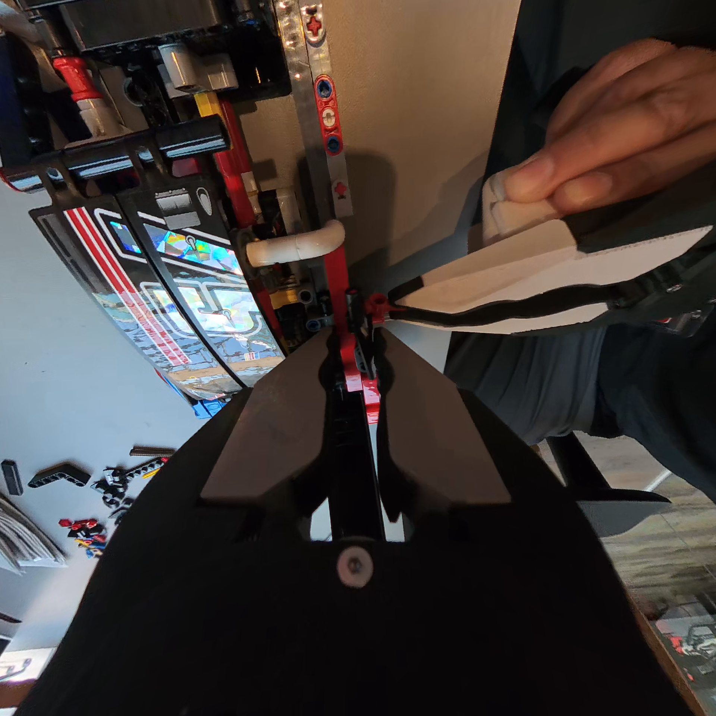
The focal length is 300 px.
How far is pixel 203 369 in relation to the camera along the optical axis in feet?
0.383

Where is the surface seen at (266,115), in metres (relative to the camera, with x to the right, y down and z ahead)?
(-0.037, -0.098, 0.122)

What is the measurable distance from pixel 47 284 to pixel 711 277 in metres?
0.299

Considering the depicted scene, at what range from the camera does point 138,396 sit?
0.207 metres

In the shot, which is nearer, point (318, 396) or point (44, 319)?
point (318, 396)

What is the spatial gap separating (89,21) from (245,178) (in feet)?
0.164

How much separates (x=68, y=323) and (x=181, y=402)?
0.077 m

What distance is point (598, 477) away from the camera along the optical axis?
41.7 centimetres

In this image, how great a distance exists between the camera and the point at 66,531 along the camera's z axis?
303 millimetres

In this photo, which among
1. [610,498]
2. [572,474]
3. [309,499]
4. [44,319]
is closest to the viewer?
[309,499]

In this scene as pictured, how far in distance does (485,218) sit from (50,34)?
0.138m

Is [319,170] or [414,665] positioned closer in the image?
[414,665]

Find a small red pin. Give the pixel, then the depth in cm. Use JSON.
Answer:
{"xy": [376, 304], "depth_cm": 13.2}

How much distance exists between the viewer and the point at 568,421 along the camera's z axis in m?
0.399

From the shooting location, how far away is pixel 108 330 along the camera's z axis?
0.175 metres

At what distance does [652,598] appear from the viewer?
124.35 inches

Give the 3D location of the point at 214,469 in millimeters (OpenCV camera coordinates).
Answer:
(-33, 26, 70)

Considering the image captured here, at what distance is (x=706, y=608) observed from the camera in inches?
125.57
